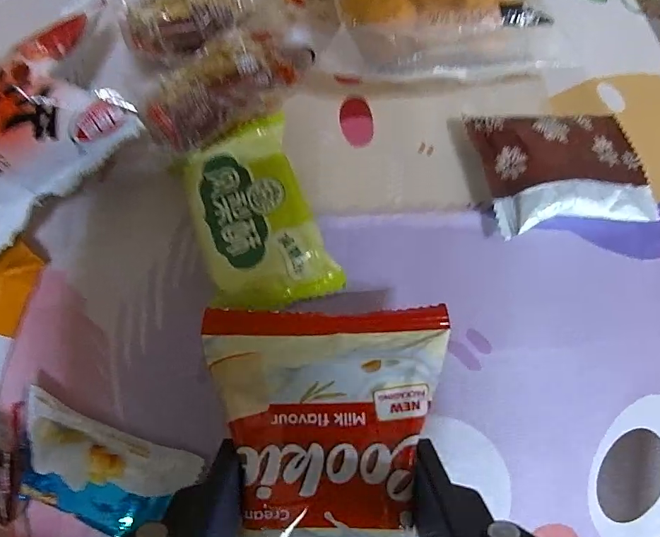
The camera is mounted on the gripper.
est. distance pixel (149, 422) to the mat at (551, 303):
16.0 centimeters.
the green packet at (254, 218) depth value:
14.6 centimeters.
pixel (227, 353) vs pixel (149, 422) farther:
Pixel (149, 422).
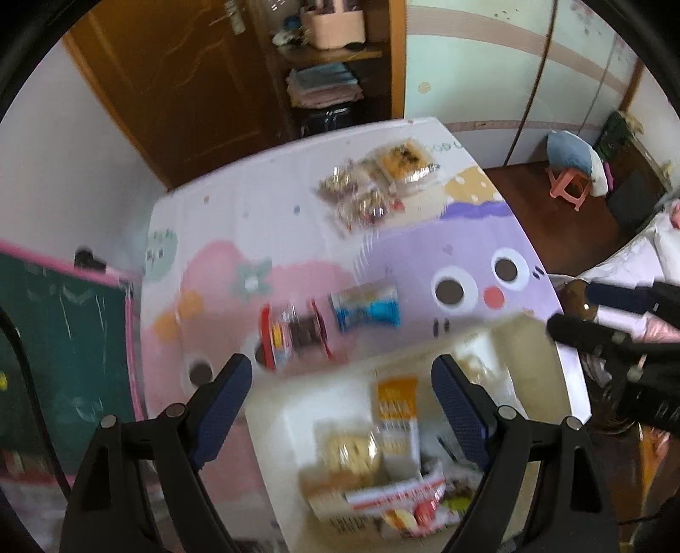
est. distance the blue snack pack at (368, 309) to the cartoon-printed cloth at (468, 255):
16.6 centimeters.
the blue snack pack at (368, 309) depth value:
30.2 centimeters.
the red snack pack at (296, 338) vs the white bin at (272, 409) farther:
The red snack pack.
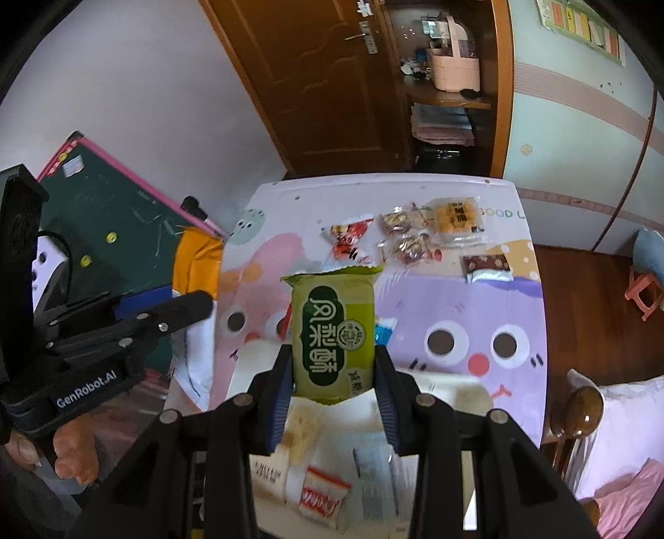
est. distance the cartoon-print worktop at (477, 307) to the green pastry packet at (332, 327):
31.7 centimeters.
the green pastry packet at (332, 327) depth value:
11.0 centimeters.
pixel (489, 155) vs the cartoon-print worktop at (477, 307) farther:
Pixel (489, 155).
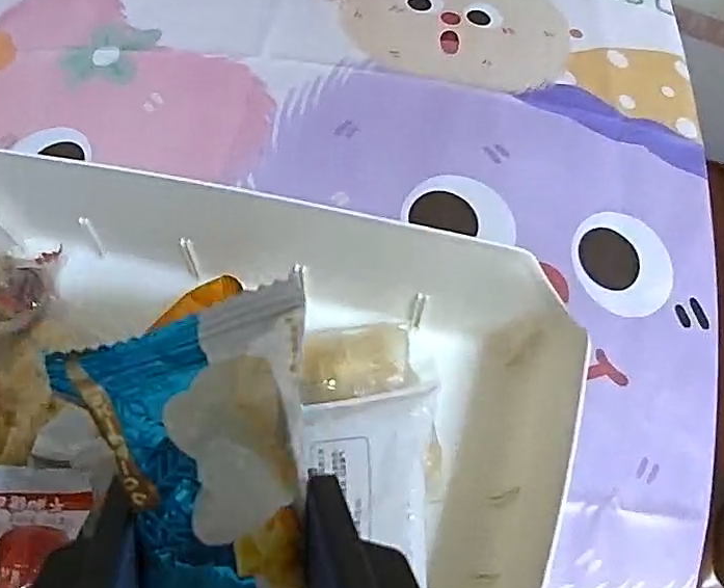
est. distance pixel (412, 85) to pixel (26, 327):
27.9 centimeters.
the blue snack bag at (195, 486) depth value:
10.2 centimeters.
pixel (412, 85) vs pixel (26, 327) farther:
Pixel (412, 85).
